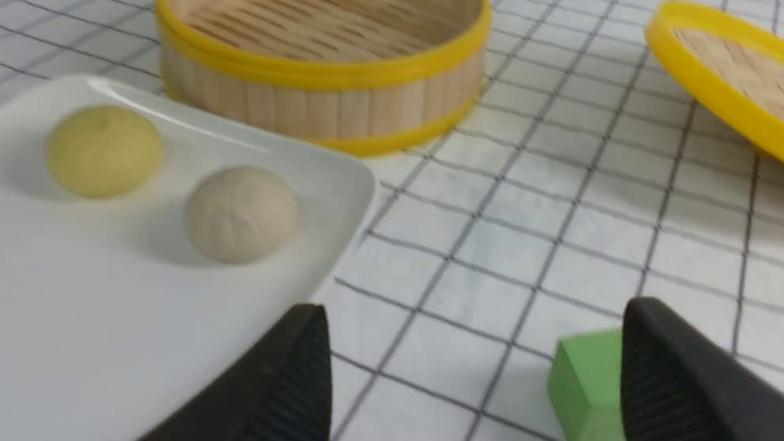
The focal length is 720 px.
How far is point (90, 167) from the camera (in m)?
0.367
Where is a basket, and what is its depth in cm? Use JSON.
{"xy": [323, 29], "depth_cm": 52.6}
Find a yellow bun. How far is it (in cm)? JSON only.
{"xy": [104, 144], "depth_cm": 36.9}
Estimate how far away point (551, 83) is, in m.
0.540
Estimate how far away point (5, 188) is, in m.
0.383
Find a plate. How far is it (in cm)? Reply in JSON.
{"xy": [86, 320], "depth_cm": 31.7}
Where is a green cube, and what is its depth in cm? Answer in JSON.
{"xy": [584, 382], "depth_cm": 27.2}
